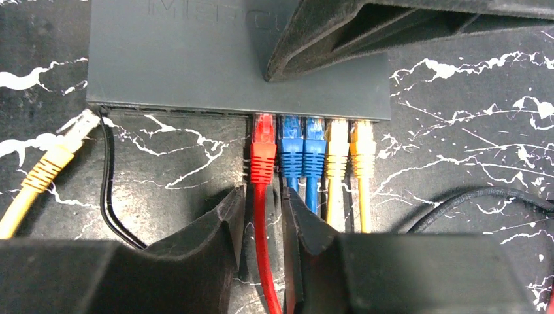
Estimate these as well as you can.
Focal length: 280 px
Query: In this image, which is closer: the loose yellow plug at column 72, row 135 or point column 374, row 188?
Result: the loose yellow plug at column 72, row 135
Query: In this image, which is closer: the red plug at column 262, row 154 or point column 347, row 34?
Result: point column 347, row 34
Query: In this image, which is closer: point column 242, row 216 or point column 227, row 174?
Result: point column 242, row 216
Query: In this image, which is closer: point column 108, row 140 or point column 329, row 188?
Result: point column 108, row 140
